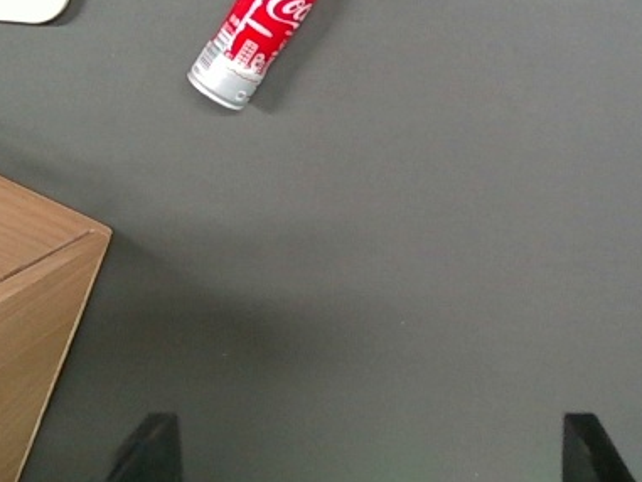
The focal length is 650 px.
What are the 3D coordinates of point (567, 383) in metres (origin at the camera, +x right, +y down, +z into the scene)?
(0.238, 0.138, 0.611)

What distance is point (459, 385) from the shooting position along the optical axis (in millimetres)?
629

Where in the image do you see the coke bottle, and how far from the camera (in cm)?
[272, 0], 50.0 cm

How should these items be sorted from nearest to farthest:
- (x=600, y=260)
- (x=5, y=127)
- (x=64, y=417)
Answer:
(x=600, y=260), (x=5, y=127), (x=64, y=417)

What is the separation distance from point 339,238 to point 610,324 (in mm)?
267

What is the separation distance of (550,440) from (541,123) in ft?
1.041

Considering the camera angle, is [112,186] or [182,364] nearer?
[112,186]

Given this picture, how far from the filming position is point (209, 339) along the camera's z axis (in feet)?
2.150

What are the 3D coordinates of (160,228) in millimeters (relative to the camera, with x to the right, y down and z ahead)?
(-146, -13, 626)

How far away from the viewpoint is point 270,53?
1.720 ft

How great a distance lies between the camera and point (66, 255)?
56.5cm

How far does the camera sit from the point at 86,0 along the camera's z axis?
0.571 metres

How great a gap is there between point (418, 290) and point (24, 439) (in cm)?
41.2

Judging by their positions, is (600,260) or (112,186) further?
(112,186)

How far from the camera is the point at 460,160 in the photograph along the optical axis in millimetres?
561

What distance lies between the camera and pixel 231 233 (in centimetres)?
61.7

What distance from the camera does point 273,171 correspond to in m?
0.591

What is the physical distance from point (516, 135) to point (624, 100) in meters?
0.096
